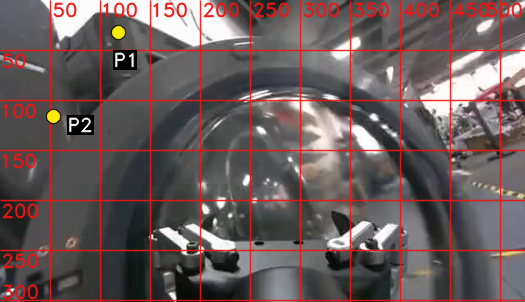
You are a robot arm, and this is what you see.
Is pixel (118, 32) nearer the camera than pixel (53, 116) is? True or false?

False

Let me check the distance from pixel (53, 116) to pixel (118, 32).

215 millimetres

